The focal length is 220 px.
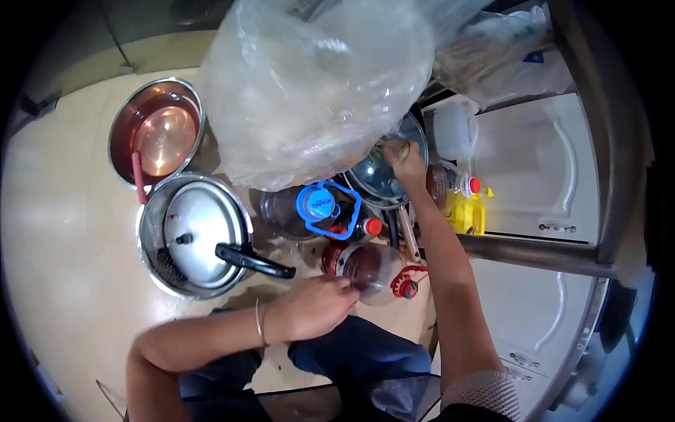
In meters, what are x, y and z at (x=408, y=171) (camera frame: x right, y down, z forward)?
(0.147, -0.086, 0.387)

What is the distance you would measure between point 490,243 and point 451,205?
301 millimetres

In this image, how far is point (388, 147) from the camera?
44.1 centimetres

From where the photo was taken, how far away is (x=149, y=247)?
15.70 inches

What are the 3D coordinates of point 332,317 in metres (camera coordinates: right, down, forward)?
(0.002, 0.118, 0.234)

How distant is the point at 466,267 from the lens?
28.0 centimetres

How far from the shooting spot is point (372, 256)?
0.55 meters

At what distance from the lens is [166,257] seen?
18.47 inches

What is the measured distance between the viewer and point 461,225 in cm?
62.7

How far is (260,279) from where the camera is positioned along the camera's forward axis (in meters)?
0.61

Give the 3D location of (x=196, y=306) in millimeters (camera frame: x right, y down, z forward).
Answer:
(-424, 285, 543)

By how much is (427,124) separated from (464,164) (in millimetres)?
211

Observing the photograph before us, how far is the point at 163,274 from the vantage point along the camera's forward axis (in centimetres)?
42.6

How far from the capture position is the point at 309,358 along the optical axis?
0.52m
